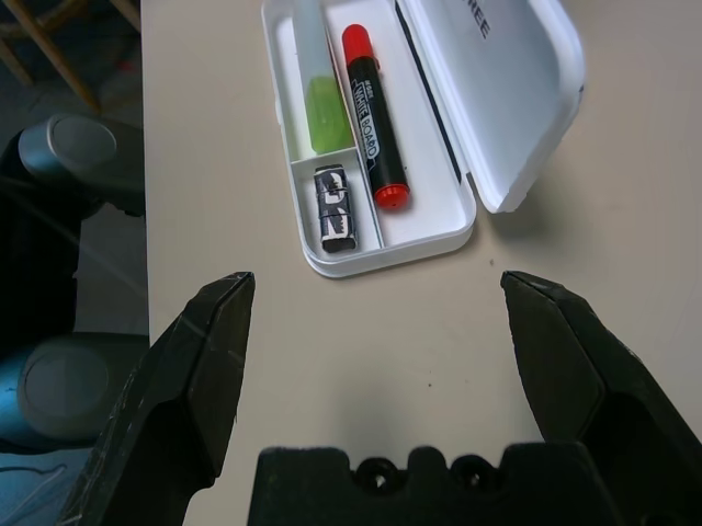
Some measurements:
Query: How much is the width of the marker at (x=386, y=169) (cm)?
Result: 1.7
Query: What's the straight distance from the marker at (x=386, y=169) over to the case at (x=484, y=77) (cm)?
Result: 6.2
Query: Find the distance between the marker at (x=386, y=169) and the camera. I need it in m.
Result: 0.213
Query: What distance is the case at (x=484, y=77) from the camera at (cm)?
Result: 20.1
